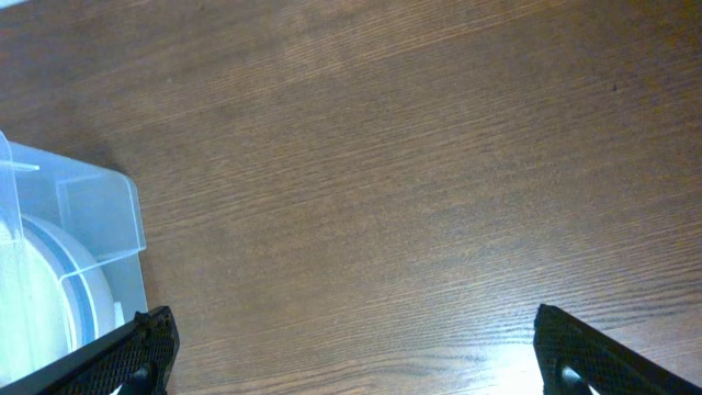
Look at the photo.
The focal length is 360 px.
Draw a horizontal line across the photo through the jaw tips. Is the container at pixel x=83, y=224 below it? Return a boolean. false
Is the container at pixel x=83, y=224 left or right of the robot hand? left
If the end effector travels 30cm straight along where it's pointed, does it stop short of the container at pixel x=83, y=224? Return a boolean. false
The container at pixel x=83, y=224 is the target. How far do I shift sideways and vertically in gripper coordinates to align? 24.5cm to the left; 8.8cm down
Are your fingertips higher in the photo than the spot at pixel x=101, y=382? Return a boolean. true
